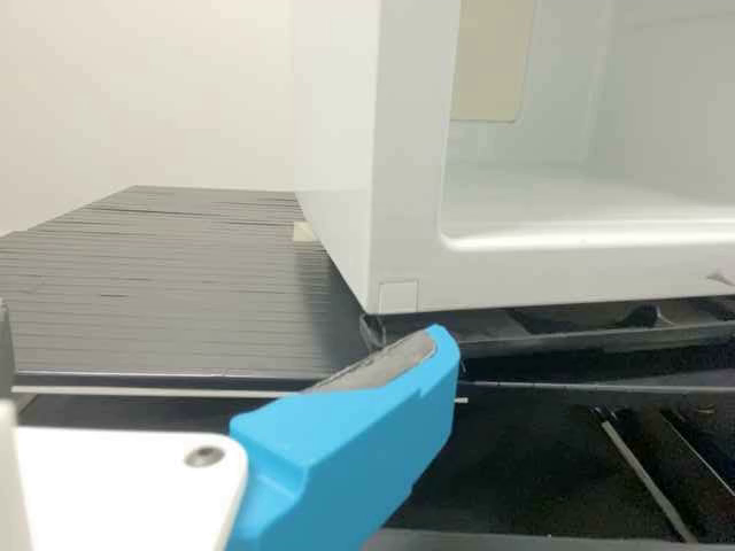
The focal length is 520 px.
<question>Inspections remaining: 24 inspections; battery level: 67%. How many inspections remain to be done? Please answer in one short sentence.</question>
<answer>There are 24 inspections remaining.</answer>
<question>From where this photo was taken, how far away is the surface at 342,94?</question>
<answer>0.273 m.</answer>
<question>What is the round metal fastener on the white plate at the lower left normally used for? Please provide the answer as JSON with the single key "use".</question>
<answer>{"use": "holding parts together"}</answer>
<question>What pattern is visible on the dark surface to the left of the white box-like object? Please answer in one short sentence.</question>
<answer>The dark surface is marked with many roughly parallel lines.</answer>
<question>Which is closer: the surface at 218,387, the surface at 75,214?</question>
<answer>The surface at 218,387.</answer>
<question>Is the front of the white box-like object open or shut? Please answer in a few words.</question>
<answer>It is open.</answer>
<question>From this vantage point, how far off is the spot @ 409,172?</question>
<answer>0.234 m.</answer>
